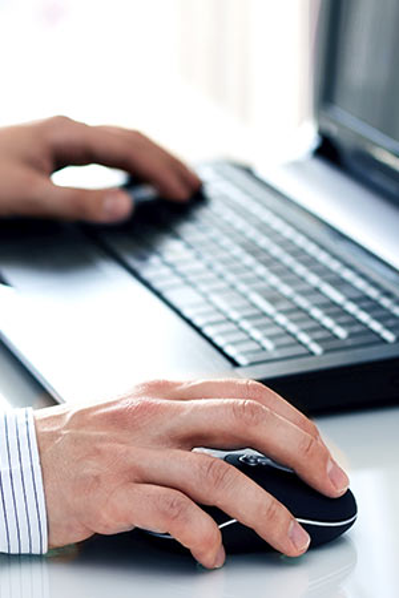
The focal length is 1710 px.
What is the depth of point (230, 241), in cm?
113.8
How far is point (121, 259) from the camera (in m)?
1.108
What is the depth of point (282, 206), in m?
1.194
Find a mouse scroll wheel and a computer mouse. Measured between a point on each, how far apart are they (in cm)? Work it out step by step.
Mouse scroll wheel: at (262, 461), depth ≈ 84.1 cm
Computer mouse: at (286, 493), depth ≈ 82.7 cm
Offset across the image ≈ 1.8 cm
Depth offset = 84.1 - 82.7 = 1.4 cm
Straight-line distance = √(offset across the image² + depth offset²) = √(1.8² + 1.4²) = 2.3 cm
